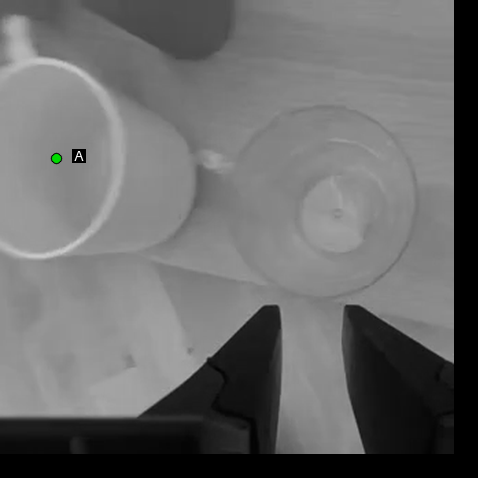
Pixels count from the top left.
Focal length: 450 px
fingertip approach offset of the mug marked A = 0.139 m
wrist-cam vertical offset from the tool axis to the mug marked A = 0.022 m up
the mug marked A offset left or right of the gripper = 0.124 m to the left
